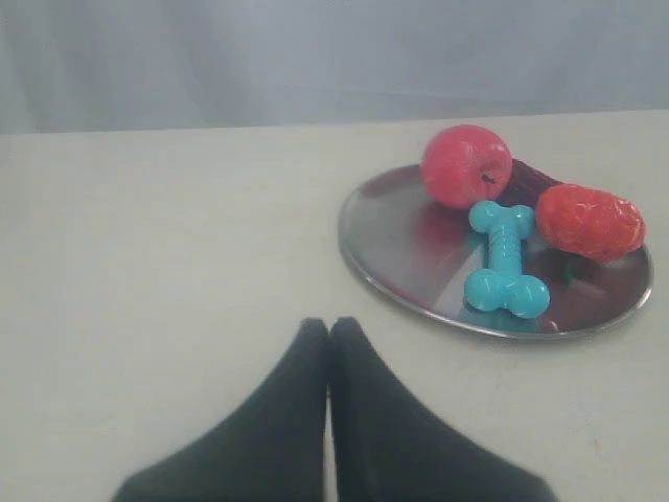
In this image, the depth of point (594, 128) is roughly 67 cm.
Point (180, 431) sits 29 cm from the camera.
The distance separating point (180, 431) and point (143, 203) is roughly 26 cm.
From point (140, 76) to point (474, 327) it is 81 cm.
